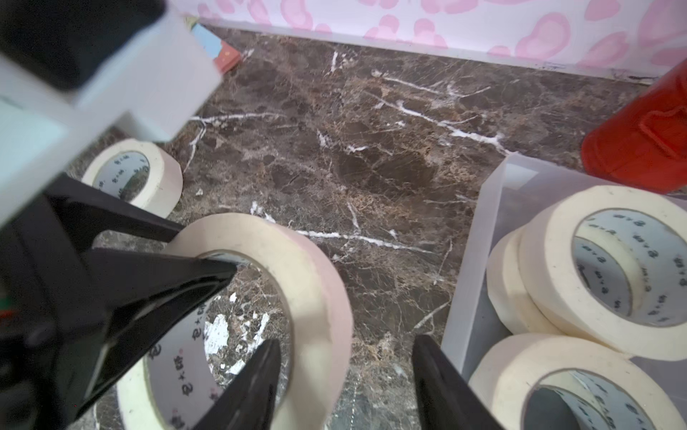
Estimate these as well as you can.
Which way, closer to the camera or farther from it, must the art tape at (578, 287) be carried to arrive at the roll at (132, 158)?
farther
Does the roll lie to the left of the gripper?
yes
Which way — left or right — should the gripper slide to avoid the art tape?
left
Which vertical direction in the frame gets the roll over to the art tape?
down
